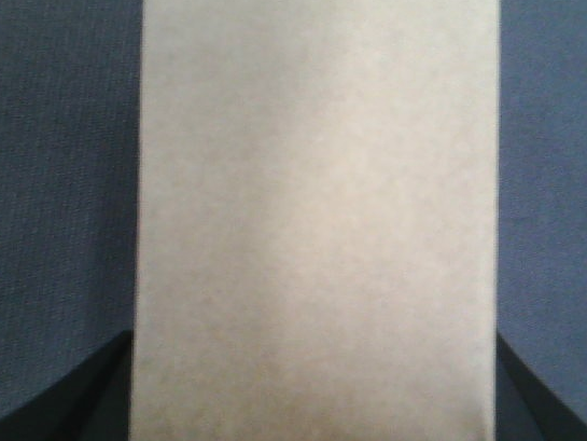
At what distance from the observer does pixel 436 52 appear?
0.264ft

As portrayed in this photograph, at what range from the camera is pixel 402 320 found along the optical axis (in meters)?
0.078

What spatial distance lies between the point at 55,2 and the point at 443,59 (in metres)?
0.182

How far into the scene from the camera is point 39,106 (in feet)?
0.669

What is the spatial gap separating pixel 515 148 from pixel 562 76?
1.98 inches

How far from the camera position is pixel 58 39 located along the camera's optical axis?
0.207 m

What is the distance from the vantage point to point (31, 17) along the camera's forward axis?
0.205 metres

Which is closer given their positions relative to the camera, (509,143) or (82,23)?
(82,23)

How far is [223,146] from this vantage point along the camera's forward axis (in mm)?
80

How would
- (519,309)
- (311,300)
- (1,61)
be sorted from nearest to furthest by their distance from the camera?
(311,300)
(1,61)
(519,309)

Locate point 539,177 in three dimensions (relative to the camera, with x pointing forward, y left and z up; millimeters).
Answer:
(269, -125, 22)

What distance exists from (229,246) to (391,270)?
0.024 meters

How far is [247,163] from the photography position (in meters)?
0.080

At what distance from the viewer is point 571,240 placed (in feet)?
0.885

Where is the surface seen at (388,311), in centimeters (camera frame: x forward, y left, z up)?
(7.8, -1.4, -1.3)

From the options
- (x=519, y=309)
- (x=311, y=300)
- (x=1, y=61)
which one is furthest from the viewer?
(x=519, y=309)

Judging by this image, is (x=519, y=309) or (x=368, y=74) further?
(x=519, y=309)

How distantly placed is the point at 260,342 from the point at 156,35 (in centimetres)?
4.9

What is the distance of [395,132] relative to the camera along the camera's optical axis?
8.0cm

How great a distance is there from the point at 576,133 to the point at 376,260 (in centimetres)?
24.6

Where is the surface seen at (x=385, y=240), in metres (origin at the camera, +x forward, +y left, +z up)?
(0.079, -0.014, -0.003)

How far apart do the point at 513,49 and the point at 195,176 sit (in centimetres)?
24.4

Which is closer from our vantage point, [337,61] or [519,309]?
[337,61]
